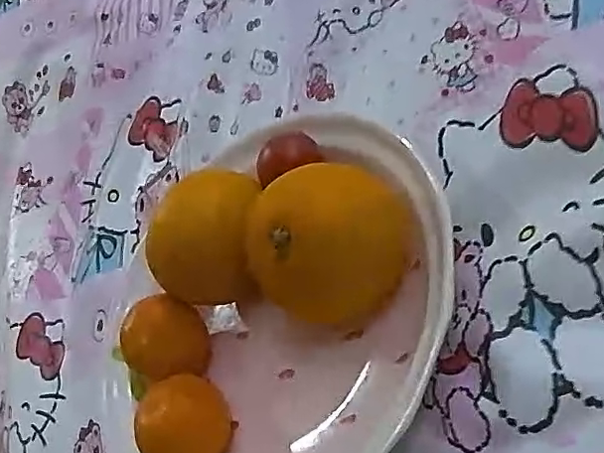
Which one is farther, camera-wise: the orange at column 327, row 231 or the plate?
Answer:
The plate
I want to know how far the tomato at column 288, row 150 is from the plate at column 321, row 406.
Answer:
~11.3 cm
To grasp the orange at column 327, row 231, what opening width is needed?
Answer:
~6.3 cm
